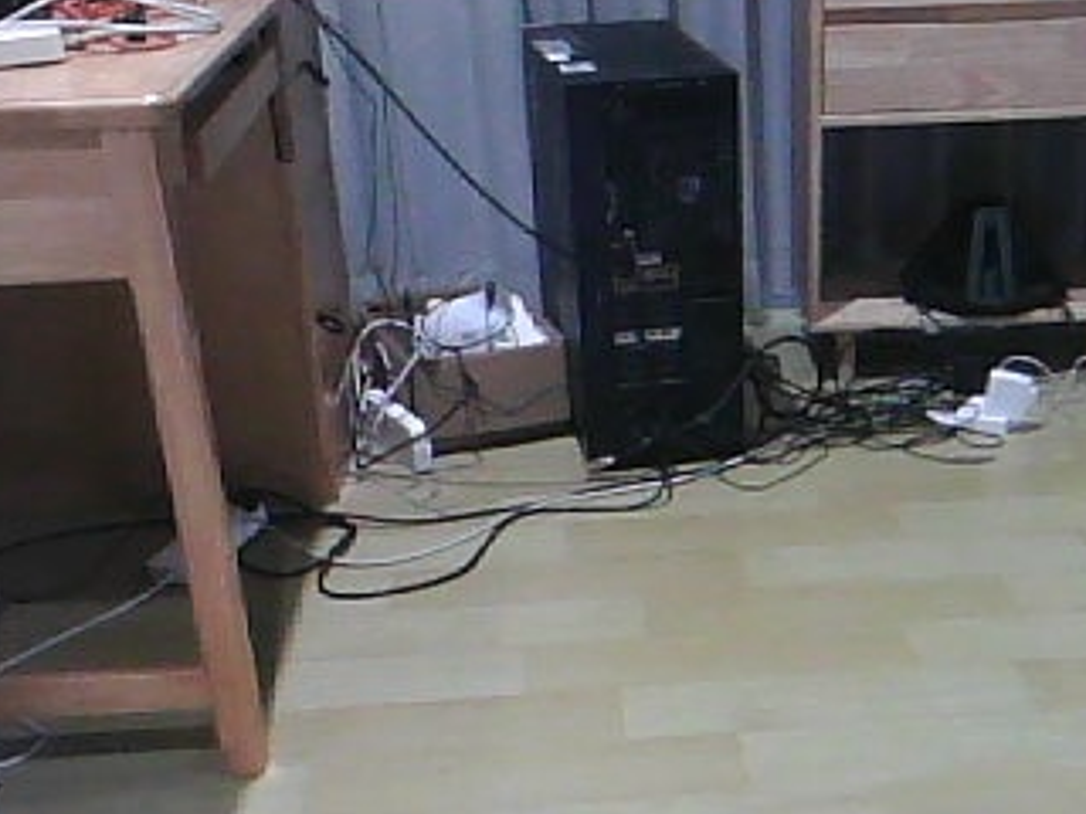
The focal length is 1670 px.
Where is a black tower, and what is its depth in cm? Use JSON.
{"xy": [626, 100], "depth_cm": 219.0}
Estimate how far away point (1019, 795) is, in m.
1.804
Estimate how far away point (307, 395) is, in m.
2.221
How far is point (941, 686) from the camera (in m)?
2.023
